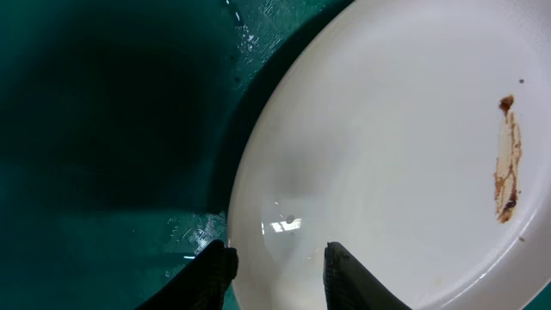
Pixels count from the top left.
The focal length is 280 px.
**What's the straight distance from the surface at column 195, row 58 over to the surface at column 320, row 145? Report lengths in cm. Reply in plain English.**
Straight-line distance, the surface at column 195, row 58 to the surface at column 320, row 145: 5.3 cm.

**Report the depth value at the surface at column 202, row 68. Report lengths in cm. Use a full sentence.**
The surface at column 202, row 68 lies at roughly 9.1 cm from the camera.

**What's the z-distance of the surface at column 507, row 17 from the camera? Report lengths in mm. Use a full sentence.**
The z-distance from the camera to the surface at column 507, row 17 is 108 mm.

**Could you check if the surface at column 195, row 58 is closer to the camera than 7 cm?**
No

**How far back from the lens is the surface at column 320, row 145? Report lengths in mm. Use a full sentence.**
In this image, the depth of the surface at column 320, row 145 is roughly 104 mm.

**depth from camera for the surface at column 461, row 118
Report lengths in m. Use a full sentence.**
The surface at column 461, row 118 sits 0.121 m from the camera.

